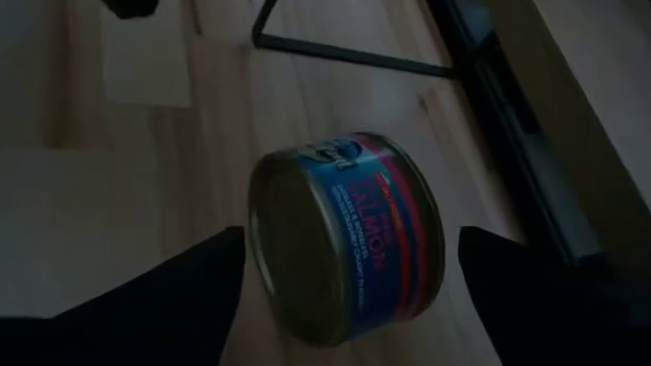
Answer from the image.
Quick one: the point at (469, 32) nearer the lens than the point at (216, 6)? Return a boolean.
false
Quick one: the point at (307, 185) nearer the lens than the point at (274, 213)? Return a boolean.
true
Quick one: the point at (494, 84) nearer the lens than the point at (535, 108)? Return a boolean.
false
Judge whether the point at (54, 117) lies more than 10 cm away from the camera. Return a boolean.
true
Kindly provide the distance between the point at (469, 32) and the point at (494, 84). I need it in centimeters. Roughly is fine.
6 cm
